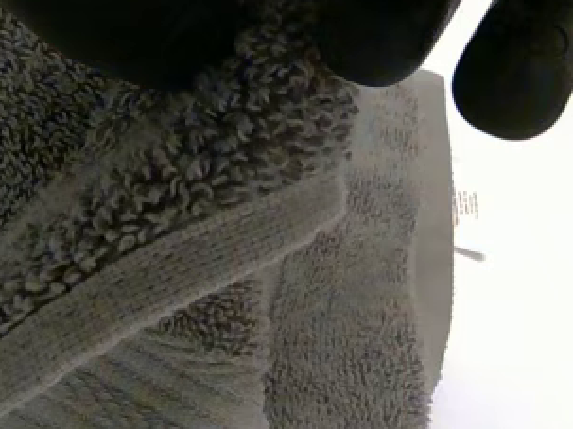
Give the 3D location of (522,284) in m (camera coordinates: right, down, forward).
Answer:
(0.103, 0.030, 0.331)

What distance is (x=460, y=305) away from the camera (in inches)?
11.89

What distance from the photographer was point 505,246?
1.105 feet

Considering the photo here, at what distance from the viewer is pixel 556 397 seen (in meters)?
0.308

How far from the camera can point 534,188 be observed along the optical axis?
37.7cm

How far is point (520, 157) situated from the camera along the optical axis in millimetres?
385

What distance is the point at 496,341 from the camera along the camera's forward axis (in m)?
0.303

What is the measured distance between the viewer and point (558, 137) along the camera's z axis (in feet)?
1.379

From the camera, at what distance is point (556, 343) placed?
32.5 cm

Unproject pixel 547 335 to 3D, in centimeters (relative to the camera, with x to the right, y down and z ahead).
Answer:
(11.1, 5.1, 32.3)

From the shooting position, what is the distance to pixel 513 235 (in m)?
0.346
